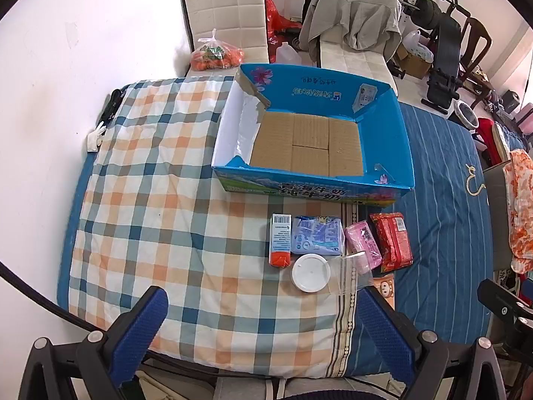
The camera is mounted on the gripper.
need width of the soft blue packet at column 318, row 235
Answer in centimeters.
6.5 cm
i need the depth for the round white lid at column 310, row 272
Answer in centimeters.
37.9 cm
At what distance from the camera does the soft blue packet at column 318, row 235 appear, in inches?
15.4 in
